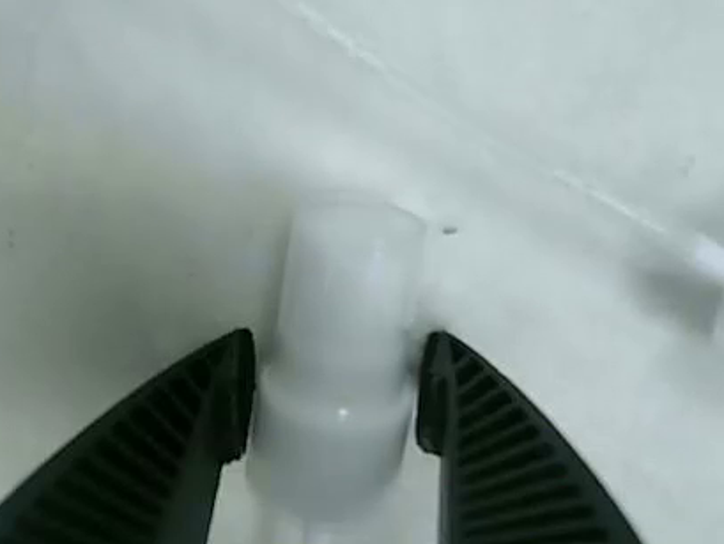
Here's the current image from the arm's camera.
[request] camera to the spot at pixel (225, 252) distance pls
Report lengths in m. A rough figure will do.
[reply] Approx. 0.12 m.
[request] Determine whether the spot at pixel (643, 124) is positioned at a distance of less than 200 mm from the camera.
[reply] Yep.
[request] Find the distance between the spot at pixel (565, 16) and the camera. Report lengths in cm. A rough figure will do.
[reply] Approx. 11 cm.
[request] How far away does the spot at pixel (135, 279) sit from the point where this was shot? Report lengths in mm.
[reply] Approx. 121 mm.
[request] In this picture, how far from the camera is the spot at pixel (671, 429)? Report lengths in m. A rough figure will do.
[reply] Approx. 0.14 m.
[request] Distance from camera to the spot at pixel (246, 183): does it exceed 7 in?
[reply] Nope.
